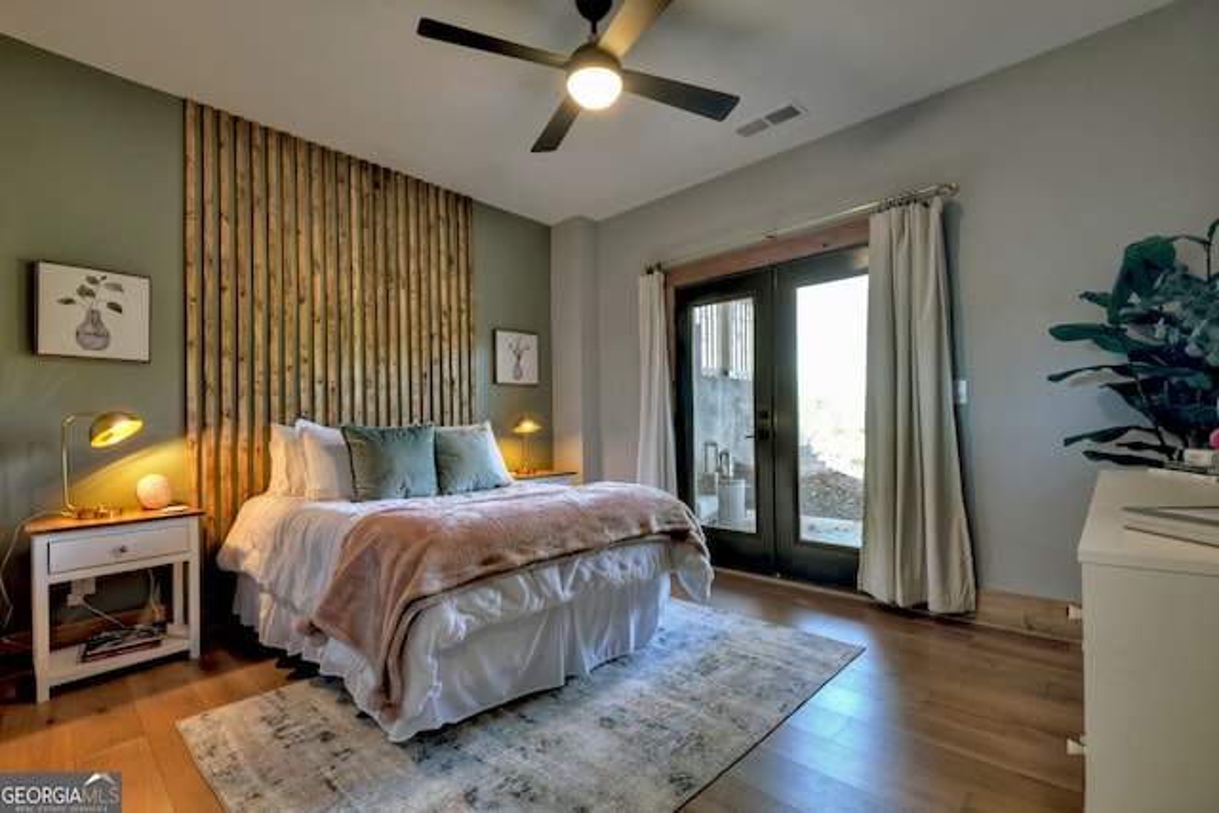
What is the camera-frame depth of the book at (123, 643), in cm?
245.3
